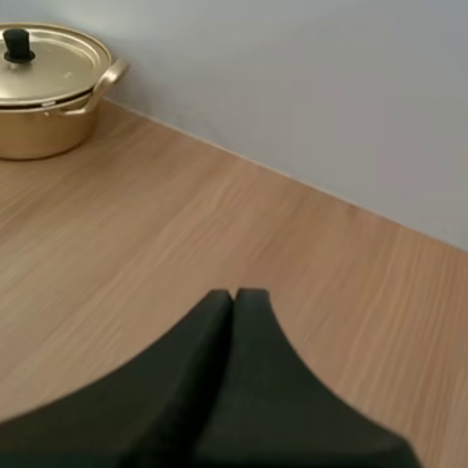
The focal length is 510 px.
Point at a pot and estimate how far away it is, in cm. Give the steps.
Position in the image: (23, 89)
Edges: (8, 157), (15, 24)
Size in the image = sqrt((15 - 8)^2 + (157 - 24)^2) = 133 px
Physical size: about 12.6 cm
Distance from the camera = focal length * physical size / size in the image = 510 * 12.6 / 133 = 48.3 cm
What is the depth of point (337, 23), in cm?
42.8
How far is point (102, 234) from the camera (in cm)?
43.3
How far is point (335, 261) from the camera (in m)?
0.45
